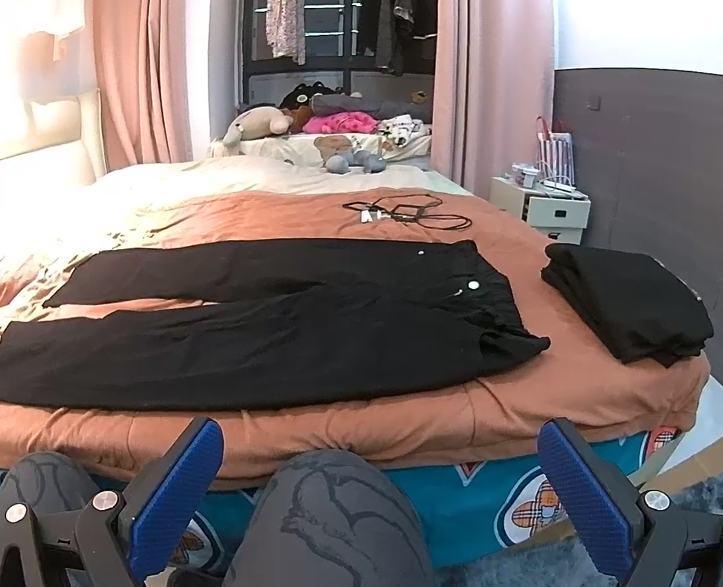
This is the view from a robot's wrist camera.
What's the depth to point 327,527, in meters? About 0.244 m from the camera.
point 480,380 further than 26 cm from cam yes
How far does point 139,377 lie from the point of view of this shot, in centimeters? The camera is 42.2 cm from point 139,377.
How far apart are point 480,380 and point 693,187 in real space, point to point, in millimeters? I get 1428 mm.
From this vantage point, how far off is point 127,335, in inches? Approximately 20.5 in.
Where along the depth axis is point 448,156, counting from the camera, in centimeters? Depth: 190.9 cm.
